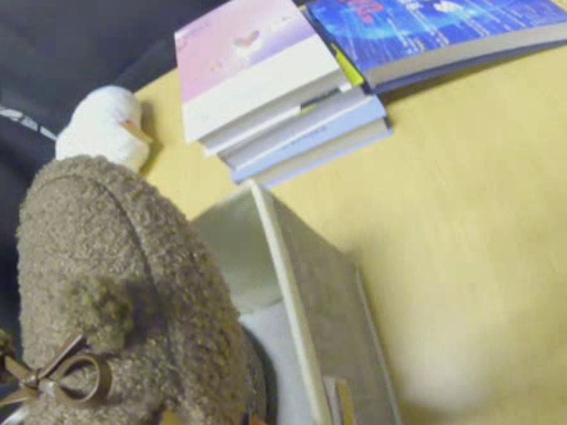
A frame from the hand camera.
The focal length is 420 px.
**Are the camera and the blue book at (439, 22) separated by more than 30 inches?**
nope

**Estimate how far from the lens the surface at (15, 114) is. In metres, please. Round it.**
Approximately 0.75 metres.

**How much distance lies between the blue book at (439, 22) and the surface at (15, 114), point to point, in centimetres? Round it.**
Roughly 81 centimetres.

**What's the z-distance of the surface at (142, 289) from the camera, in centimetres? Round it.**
12 centimetres, roughly.

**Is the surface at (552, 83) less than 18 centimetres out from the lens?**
nope

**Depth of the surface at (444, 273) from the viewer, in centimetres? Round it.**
Roughly 31 centimetres from the viewpoint.

